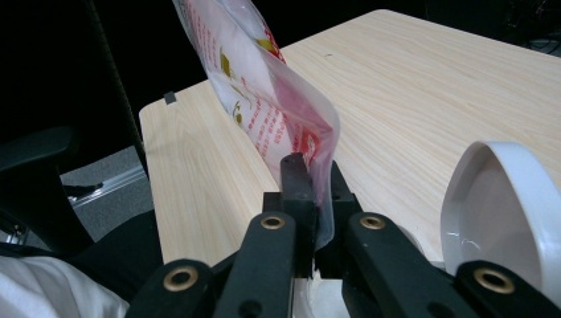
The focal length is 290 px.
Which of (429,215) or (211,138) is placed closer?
(429,215)

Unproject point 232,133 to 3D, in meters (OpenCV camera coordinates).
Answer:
(-0.074, -0.040, 0.448)

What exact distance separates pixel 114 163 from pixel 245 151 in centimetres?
130.3

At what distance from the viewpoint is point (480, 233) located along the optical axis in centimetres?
13.6

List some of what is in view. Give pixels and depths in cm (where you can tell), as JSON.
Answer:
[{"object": "snack packet", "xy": [263, 113]}, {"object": "container lid", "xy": [503, 211], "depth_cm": 12.0}]

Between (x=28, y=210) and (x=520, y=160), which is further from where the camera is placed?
(x=28, y=210)

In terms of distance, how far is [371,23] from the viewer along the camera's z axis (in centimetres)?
62.8

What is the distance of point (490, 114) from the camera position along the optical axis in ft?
1.184

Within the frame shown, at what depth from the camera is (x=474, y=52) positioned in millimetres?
466

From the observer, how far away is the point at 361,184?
1.068 ft

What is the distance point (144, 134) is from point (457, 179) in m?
0.486

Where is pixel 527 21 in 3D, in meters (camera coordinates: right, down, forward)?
(1.204, -0.666, 1.394)

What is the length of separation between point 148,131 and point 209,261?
300mm

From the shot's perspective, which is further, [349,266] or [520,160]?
[520,160]

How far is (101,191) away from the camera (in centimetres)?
131.7

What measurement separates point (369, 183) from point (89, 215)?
1330mm

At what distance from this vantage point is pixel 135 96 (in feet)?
3.843

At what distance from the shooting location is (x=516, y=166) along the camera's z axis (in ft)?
0.313
